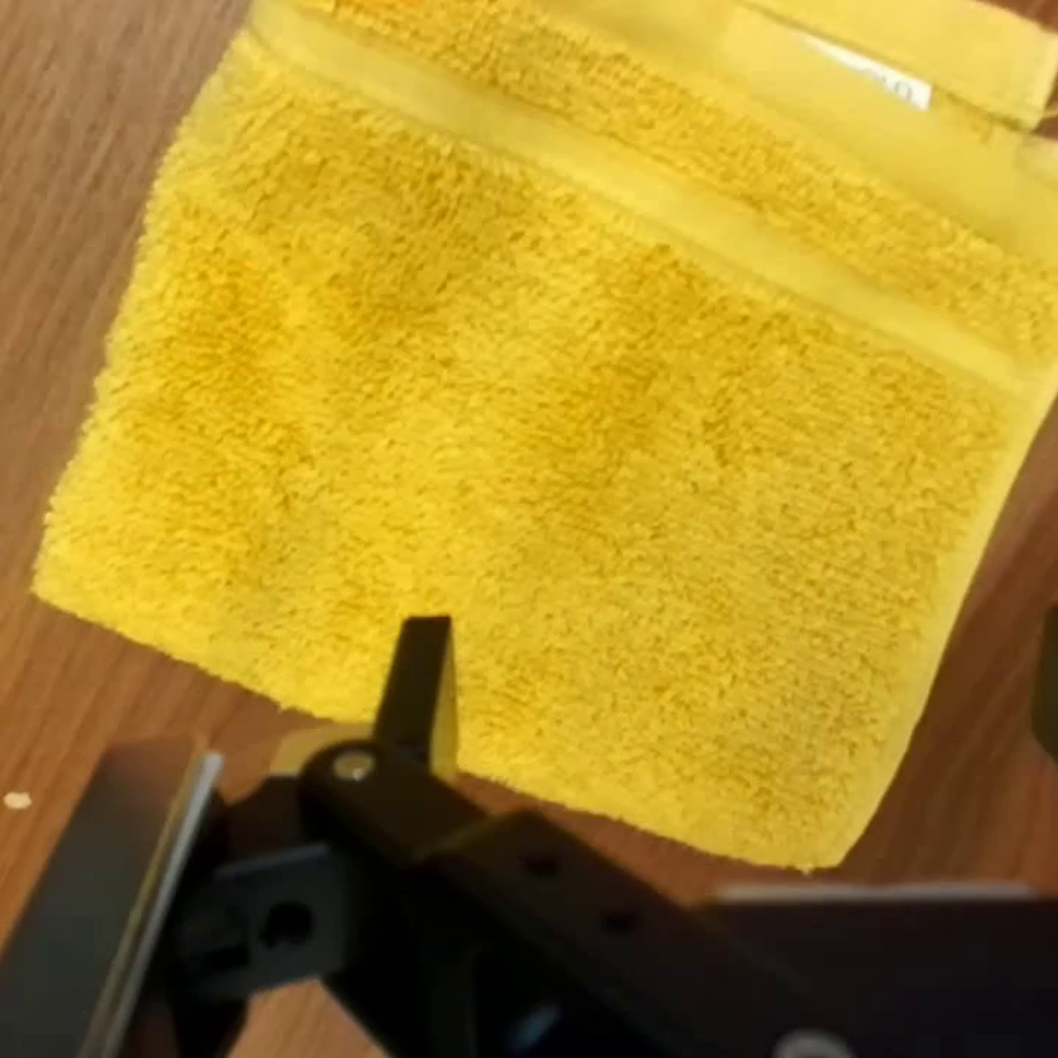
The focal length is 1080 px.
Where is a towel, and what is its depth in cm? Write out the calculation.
Location: (566, 426)
Edges: (152, 181), (1010, 489)
Size in the image = √((1010 − 152)² + (489 − 181)²) = 912 px
Physical size ≈ 18.9 cm
Distance = focal length × physical size ÷ size in the image = 1080 × 18.9 ÷ 912 = 22.4 cm
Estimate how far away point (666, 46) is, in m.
0.21
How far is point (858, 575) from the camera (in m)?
0.24
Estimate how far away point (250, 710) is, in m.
0.24
